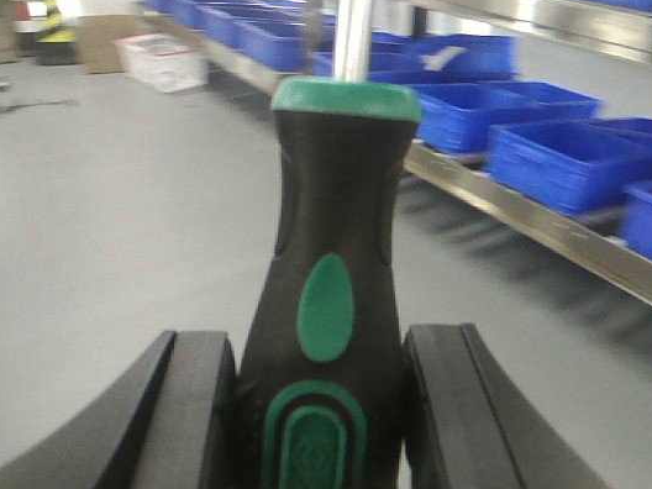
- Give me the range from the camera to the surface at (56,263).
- Roughly 2047 mm
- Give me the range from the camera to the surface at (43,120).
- Roughly 3140 mm
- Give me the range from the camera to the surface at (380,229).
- Roughly 110 mm
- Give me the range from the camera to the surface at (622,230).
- Roughly 1585 mm
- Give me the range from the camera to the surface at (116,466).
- Roughly 77 mm
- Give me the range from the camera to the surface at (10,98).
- Roughly 3401 mm
